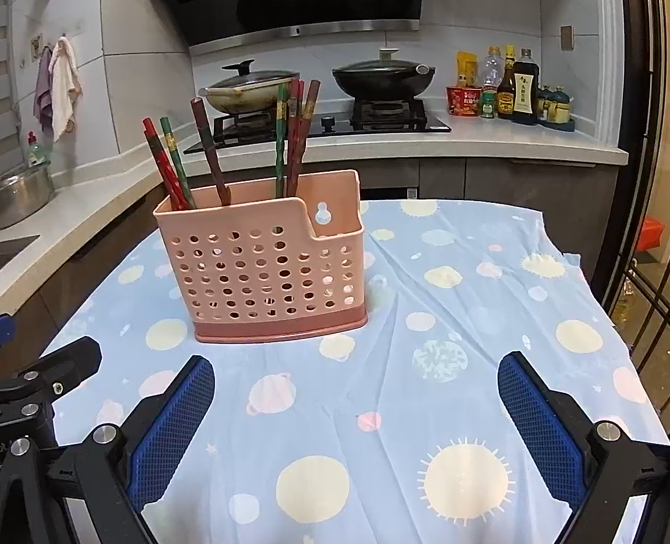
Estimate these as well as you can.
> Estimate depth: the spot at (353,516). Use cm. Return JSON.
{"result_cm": 19.3}
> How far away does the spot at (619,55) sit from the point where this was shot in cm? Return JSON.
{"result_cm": 61.7}
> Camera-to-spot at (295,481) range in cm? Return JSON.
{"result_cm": 21.9}
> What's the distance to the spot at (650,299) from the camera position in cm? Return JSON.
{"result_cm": 72.1}
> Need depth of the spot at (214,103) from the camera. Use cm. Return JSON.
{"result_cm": 96.6}
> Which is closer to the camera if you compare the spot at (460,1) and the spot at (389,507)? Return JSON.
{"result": "spot at (389,507)"}
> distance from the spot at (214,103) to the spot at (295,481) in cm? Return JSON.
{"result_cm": 106.2}
